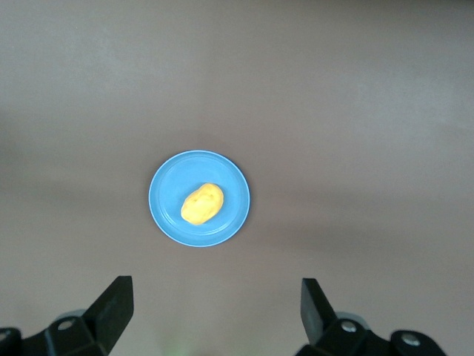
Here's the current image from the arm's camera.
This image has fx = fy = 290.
The blue plate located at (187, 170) - right of the hand or not?
Answer: nope
can u tell if the yellow potato is left or right of gripper
Tell me briefly.
Answer: Easy: left.
how far away is the yellow potato from the camera in this shot
Tell me briefly.
Answer: Close to 0.544 m.
